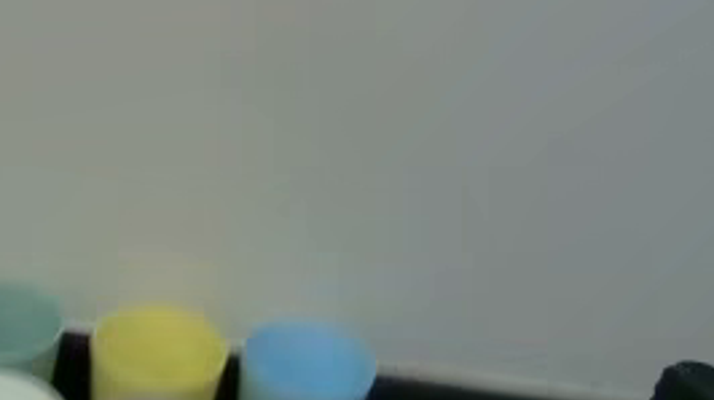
[request] distance camera pixel x=586, y=398
[reply] 62.2 cm
[request] Measure the straight-line distance from pixel x=586, y=124 to pixel x=650, y=221.
[reply] 8.0 cm
[request] the depth at pixel x=116, y=186?
[reply] 51.6 cm
[request] is pixel x=650, y=221 closer than 30 cm to the camera
Reply YES or NO.
[reply] NO
